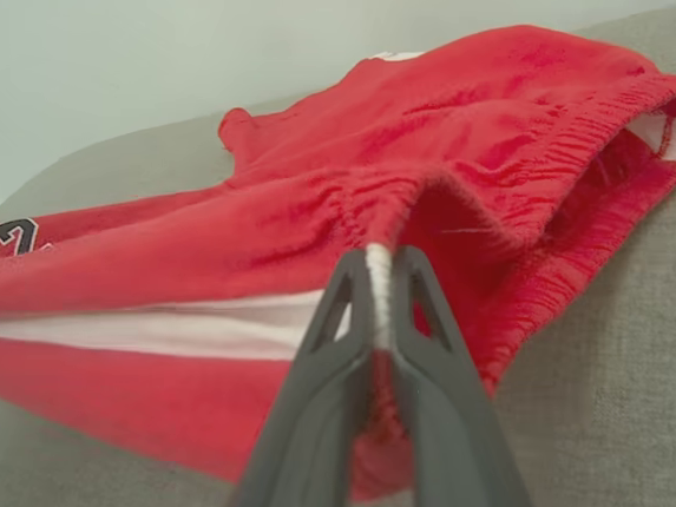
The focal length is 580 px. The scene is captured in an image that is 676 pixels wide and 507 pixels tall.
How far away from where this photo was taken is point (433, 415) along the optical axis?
7.2 cm

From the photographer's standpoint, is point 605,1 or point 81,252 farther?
point 605,1

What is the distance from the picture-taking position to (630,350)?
0.167 metres

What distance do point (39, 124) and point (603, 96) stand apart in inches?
35.54

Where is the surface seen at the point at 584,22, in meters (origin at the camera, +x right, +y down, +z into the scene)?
(0.215, -0.202, 0.482)

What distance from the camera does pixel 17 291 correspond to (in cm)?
19.6

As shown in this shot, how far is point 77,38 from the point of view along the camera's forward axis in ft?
2.475

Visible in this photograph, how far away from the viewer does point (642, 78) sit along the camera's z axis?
8.19 inches

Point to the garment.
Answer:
[413,136]

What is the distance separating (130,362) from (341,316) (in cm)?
10.7

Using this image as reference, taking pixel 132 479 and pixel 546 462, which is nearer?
pixel 546 462

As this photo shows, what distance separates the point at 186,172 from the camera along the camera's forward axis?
45.0 centimetres

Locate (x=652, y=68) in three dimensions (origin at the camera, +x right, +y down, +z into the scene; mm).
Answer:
(134, -79, 232)

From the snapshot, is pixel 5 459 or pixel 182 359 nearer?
pixel 182 359

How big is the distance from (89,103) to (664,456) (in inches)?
33.49

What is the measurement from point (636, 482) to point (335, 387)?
0.109m

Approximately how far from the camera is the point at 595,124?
0.611ft

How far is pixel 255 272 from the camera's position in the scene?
15.8 cm
